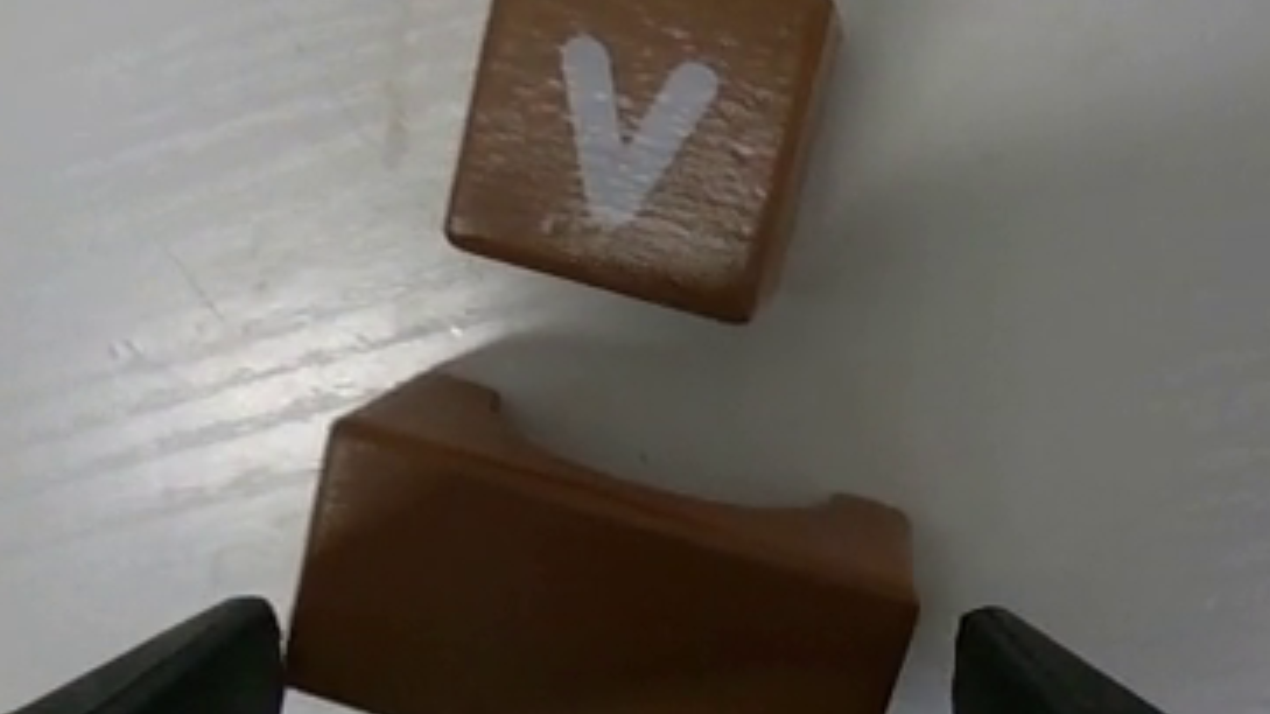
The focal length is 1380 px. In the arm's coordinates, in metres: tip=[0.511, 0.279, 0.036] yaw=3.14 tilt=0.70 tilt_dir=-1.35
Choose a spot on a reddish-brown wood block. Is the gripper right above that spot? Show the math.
Reddish-brown wood block: at (690, 656)
Where the gripper would land: (610, 638)
Offset right in the picture ~ 0.012 m
Offset up in the picture ~ 0.005 m
Picture right, in the arm's axes = (cos(yaw), sin(yaw)) = (cos(3.14), sin(3.14)) = (-1.000, 0.002)
Picture up, in the arm's axes = (-sin(yaw), cos(yaw)) = (-0.002, -1.000)
Move = offset right * picture right + offset up * picture up = 0.012 * (-1.000, 0.002) + 0.005 * (-0.002, -1.000) = (-0.012, -0.005) m
New position = tip + move = (0.511, 0.279) + (-0.012, -0.005) = (0.499, 0.274) m
Length of the move = sqrt((-0.012)**2 + (-0.005)**2) = 0.013 m
Lined up (within 0.02 m)? 0.013 < 0.02, so yes
